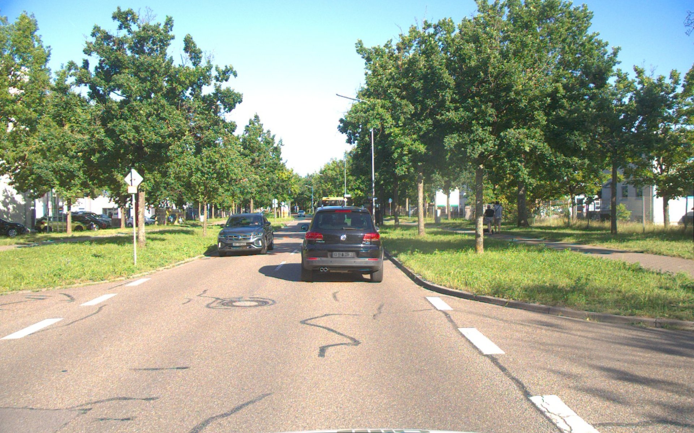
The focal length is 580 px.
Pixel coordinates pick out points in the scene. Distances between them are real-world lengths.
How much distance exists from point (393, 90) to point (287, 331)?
10.2m

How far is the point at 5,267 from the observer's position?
17.4 m

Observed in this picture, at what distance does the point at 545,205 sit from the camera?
48.0 m

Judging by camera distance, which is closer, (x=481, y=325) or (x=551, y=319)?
(x=481, y=325)

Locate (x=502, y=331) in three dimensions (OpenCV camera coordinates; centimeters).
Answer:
(199, 150, 777)

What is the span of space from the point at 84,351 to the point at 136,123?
16.9 meters

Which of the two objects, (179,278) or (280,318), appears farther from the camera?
(179,278)

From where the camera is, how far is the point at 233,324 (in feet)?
26.4

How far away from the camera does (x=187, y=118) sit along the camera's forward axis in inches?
988

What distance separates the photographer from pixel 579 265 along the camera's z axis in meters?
13.4

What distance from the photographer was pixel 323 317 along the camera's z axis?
342 inches

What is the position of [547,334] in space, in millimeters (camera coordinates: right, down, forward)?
(2514, 1494, 7517)

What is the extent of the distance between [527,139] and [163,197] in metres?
52.7

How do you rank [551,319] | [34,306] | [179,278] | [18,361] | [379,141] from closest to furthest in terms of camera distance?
1. [18,361]
2. [551,319]
3. [34,306]
4. [179,278]
5. [379,141]

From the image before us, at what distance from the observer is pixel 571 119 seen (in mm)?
16034

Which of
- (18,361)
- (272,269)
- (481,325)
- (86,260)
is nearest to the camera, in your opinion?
(18,361)

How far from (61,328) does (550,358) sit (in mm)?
6489

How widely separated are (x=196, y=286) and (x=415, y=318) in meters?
5.96

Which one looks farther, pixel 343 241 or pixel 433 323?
pixel 343 241

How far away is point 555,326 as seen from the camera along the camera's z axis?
26.8 ft

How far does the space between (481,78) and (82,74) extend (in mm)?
16207

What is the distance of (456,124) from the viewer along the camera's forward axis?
53.7ft

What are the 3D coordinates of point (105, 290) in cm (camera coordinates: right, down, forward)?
(-542, 162, 1278)
